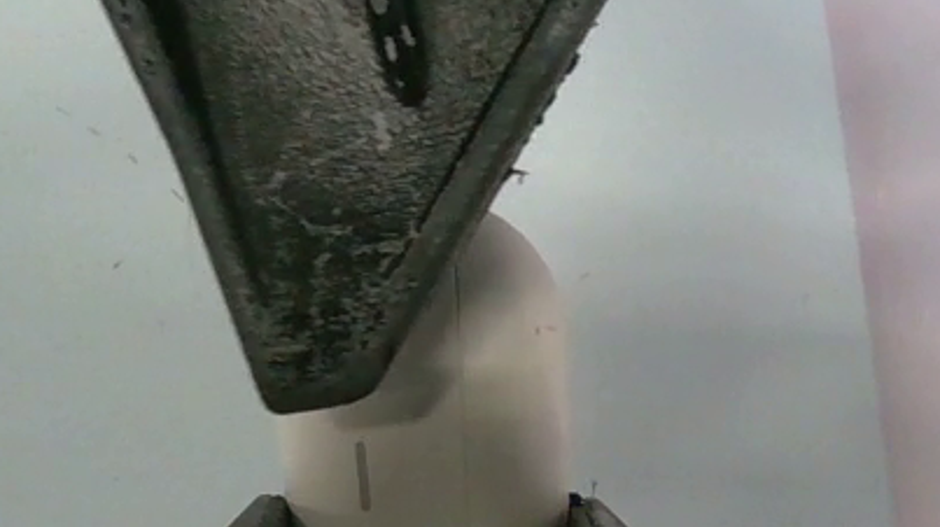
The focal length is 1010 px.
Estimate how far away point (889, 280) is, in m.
0.557
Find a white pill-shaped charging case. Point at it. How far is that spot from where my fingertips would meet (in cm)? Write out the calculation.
Where the fingertips would meet: pixel (432, 521), depth ≈ 14.9 cm
White pill-shaped charging case: pixel (430, 469), depth ≈ 12.8 cm
Ahead = object depth - fingertip depth = 12.8 - 14.9 = -2.1 cm
Right of the fingertips ≈ 0.0 cm
Down from the fingertips ≈ -0.9 cm
Distance = sqrt(ahead^2 + right^2 + down^2) = sqrt((-2.1)^2 + 0.0^2 + (-0.9)^2) = 2.3 cm
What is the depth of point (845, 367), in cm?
54.6
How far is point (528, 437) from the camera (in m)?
0.131
